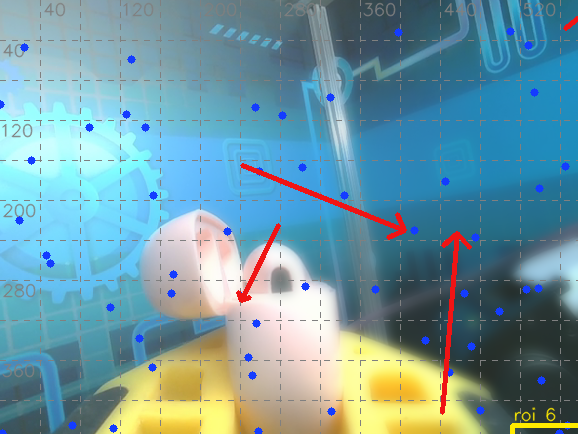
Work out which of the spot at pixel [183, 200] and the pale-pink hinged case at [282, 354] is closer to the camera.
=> the pale-pink hinged case at [282, 354]
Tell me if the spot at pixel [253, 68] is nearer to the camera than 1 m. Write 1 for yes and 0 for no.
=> 1
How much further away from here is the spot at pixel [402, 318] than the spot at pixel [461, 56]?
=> 0.159 m
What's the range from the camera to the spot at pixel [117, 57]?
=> 0.595 m
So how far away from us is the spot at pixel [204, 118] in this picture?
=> 0.686 m
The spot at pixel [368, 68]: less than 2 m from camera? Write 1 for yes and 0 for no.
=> 1
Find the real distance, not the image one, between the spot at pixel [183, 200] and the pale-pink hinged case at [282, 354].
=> 0.603 m
